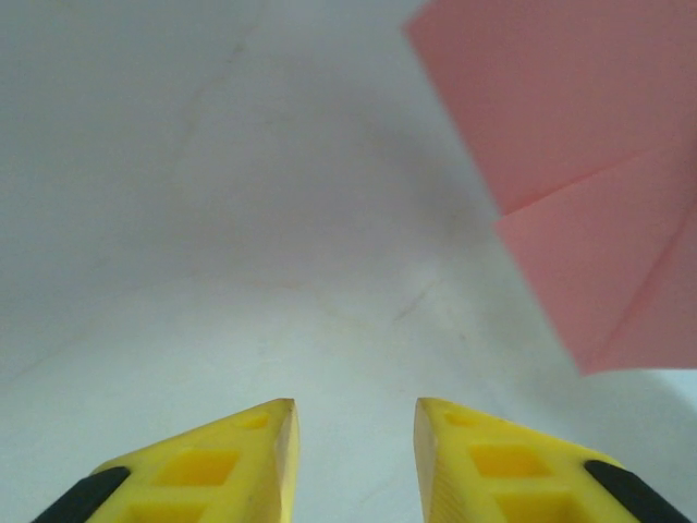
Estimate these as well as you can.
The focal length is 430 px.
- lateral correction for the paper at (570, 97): right
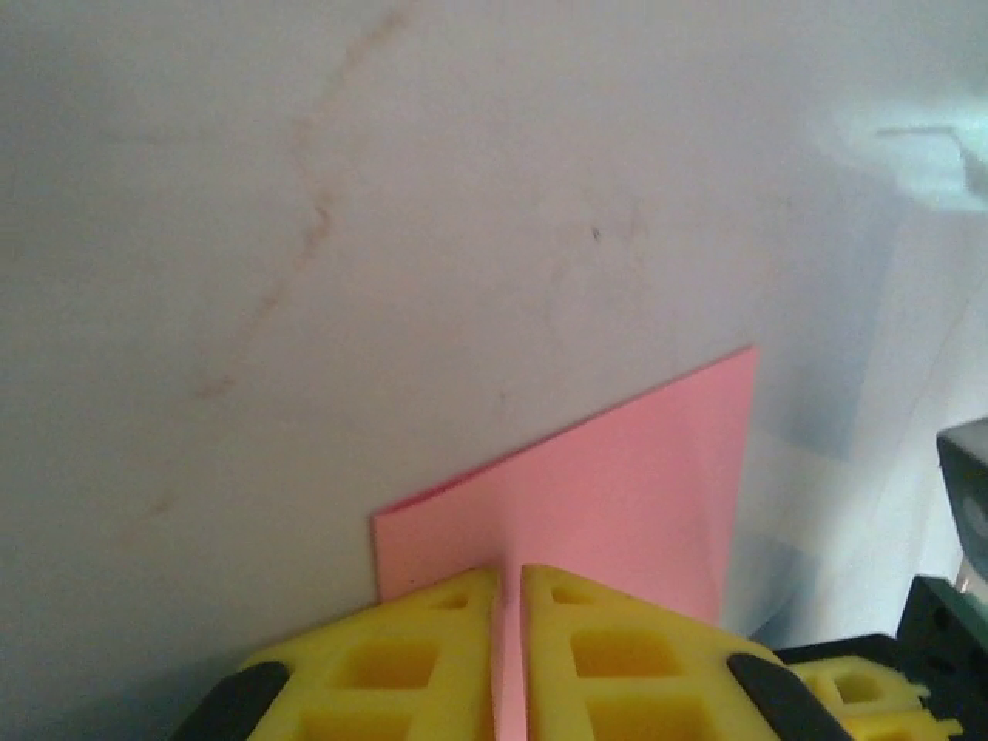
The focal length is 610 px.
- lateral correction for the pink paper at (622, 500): right
